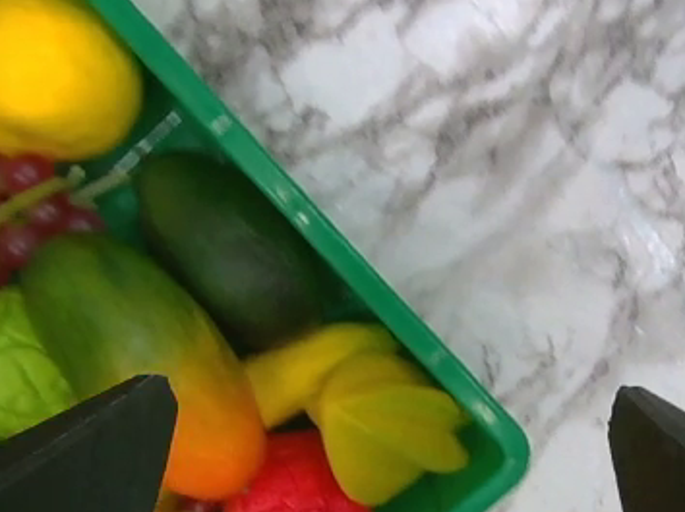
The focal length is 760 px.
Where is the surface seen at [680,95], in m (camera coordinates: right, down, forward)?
(0.160, -0.076, 0.350)

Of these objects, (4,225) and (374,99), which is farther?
(374,99)

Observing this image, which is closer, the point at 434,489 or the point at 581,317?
the point at 434,489

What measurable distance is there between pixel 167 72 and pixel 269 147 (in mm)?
74

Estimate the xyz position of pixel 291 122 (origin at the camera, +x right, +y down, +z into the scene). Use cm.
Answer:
(-2.3, -6.1, 35.7)

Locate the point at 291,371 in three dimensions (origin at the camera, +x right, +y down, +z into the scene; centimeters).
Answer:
(-2.1, 5.0, 32.6)

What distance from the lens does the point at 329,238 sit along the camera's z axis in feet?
0.974

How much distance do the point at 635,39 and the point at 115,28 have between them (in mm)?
227

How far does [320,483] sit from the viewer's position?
30.9 cm

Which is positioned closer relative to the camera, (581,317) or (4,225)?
(4,225)

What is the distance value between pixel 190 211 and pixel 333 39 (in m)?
0.108

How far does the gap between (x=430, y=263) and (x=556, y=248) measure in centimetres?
6.1

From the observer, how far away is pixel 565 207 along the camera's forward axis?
0.356 meters

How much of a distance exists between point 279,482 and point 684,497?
0.227m

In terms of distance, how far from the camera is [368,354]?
31.5 cm

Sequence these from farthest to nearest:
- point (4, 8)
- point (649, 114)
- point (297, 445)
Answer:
point (649, 114)
point (297, 445)
point (4, 8)

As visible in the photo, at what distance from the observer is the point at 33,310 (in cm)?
29.2

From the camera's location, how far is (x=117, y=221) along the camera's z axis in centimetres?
35.6

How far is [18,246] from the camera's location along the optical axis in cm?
31.8

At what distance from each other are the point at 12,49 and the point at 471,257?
20.7 centimetres

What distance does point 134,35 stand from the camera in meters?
0.294

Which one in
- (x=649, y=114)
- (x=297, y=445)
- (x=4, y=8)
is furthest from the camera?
(x=649, y=114)

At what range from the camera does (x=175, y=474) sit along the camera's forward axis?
28.1 cm
